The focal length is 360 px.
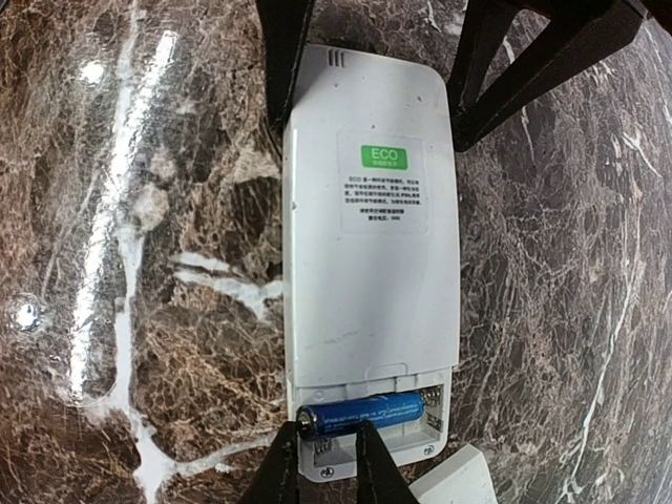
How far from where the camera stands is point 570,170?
0.503 feet

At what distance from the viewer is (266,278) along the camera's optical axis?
10.8cm

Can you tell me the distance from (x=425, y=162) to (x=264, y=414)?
94 mm

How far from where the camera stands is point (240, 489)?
10.1cm

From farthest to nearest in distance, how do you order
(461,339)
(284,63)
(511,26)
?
(511,26), (461,339), (284,63)

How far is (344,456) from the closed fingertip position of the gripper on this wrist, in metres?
0.01

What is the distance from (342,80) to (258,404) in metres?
0.10

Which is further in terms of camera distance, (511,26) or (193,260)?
(511,26)

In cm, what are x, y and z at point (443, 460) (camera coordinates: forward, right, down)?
(12.4, 4.7, 8.4)

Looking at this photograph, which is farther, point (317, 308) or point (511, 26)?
point (511, 26)

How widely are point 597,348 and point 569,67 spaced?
0.508 feet

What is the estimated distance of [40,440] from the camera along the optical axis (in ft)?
0.27

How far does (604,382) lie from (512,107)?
0.17m

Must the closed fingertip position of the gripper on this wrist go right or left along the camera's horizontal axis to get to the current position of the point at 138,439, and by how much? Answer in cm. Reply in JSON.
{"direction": "left", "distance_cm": 6.0}

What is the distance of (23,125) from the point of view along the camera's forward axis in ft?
0.28

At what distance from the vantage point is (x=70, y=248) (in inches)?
3.58

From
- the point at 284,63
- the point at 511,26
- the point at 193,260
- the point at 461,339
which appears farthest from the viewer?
the point at 511,26

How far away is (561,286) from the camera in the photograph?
146 millimetres

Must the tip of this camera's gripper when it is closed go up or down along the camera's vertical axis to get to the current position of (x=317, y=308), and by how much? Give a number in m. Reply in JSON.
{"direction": "up", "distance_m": 0.037}

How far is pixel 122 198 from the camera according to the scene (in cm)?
9.6

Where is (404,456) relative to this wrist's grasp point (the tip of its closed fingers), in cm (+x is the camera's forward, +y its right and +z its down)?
(1.0, 2.6, 1.5)

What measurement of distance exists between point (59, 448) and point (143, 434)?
0.109 feet

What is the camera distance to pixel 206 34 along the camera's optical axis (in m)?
0.10

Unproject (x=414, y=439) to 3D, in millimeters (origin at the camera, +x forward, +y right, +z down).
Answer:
(109, 30, 64)

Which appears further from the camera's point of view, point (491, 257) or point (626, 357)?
point (626, 357)

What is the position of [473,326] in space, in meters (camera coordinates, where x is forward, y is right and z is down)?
(0.129, 0.057, 0.028)

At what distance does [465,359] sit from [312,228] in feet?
0.27
